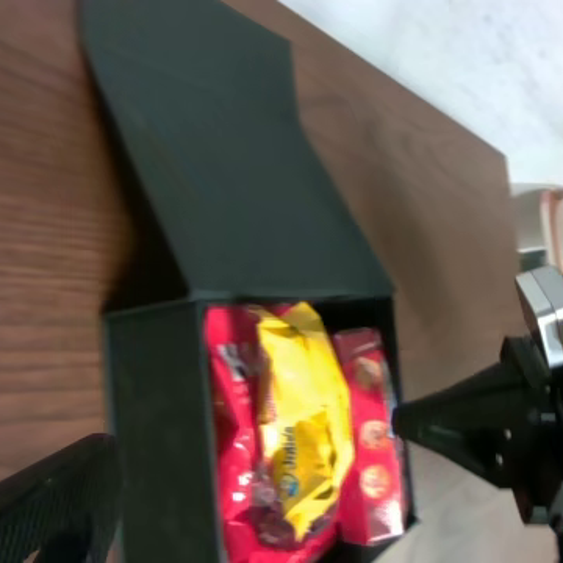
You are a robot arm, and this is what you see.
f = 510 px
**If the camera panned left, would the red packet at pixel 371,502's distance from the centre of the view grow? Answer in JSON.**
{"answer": "yes"}

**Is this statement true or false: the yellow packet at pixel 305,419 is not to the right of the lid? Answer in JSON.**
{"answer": "false"}

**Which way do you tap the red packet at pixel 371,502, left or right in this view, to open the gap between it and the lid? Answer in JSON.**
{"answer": "right"}

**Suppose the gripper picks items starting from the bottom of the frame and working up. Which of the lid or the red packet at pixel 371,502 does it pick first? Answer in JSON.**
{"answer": "the red packet"}

